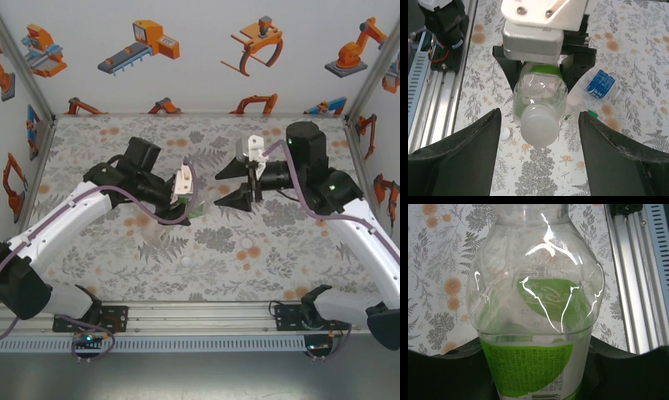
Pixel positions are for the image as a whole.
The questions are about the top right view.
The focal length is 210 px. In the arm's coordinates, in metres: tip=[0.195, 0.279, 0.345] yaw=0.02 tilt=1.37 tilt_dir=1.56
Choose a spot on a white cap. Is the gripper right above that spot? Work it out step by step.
White cap: pixel (540, 127)
Going straight down, the gripper lands at: (535, 126)
Gap right in the picture ≈ 0.003 m
Gap up in the picture ≈ 0.000 m
Picture right, in the arm's axes = (cos(yaw), sin(yaw)) = (cos(0.02), sin(0.02)) = (1.000, 0.020)
Picture up, in the arm's axes = (-sin(yaw), cos(yaw)) = (-0.020, 1.000)
Move = gap right × picture right + gap up × picture up = 0.003 × (1.000, 0.020) + 0.000 × (-0.020, 1.000) = (0.003, 0.000) m
New position = tip + move = (0.195, 0.279) + (0.003, 0.000) = (0.198, 0.279) m
Length of the move = √(0.003² + 0.000²) = 0.003 m
Lined up (within 0.02 m)? 0.003 < 0.02, so yes
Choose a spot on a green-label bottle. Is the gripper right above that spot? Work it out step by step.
Green-label bottle: pixel (540, 87)
Going straight down, the gripper lands at: (535, 126)
Gap right in the picture ≈ 0.005 m
Gap up in the picture ≈ 0.046 m
Picture right, in the arm's axes = (cos(yaw), sin(yaw)) = (cos(0.02), sin(0.02)) = (1.000, 0.020)
Picture up, in the arm's axes = (-sin(yaw), cos(yaw)) = (-0.020, 1.000)
Move = gap right × picture right + gap up × picture up = 0.005 × (1.000, 0.020) + 0.046 × (-0.020, 1.000) = (0.004, 0.046) m
New position = tip + move = (0.195, 0.279) + (0.004, 0.046) = (0.199, 0.325) m
Length of the move = √(0.004² + 0.046²) = 0.046 m
Lined up (within 0.02 m)? 0.046 ≥ 0.02, so no
